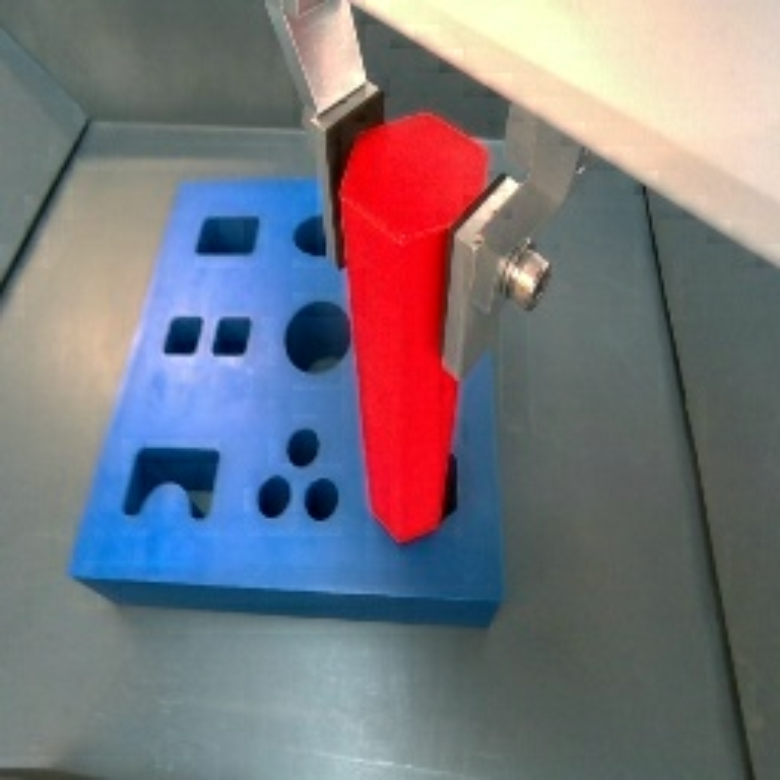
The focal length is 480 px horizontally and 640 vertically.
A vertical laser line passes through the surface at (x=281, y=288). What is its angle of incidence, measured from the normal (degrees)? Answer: 0°
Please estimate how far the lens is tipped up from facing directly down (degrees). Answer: 31°
